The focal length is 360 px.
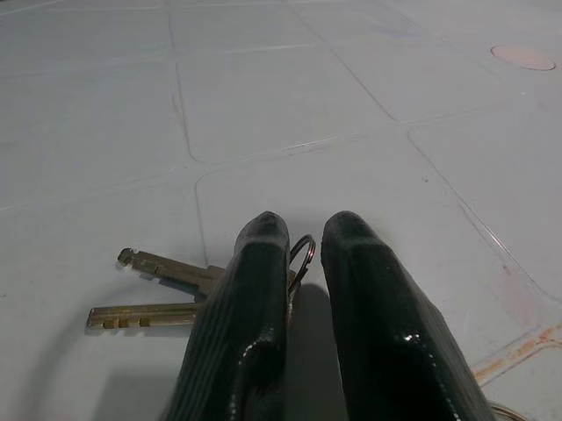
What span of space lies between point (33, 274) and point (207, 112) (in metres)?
0.098

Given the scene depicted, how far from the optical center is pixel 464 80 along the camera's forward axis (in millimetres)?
223

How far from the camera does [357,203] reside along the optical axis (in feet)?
0.443

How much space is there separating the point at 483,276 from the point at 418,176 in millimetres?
49

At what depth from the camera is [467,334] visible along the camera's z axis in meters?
0.102

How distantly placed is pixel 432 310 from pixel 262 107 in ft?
0.445

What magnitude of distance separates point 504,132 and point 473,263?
9.5 centimetres

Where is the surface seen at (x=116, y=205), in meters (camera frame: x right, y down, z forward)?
(-0.057, 0.000, 0.125)

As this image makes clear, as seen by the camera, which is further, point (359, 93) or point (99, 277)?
point (359, 93)

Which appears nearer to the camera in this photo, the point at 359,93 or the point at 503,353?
the point at 503,353

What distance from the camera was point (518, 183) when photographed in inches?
5.92

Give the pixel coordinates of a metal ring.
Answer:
[303,254]

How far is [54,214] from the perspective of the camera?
4.78 inches

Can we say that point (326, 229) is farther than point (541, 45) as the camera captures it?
No

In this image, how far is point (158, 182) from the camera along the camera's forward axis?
13.4 centimetres

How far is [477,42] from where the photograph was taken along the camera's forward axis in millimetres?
276

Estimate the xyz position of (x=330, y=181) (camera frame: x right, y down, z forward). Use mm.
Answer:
(21, -9, 142)

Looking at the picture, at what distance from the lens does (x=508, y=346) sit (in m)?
0.101
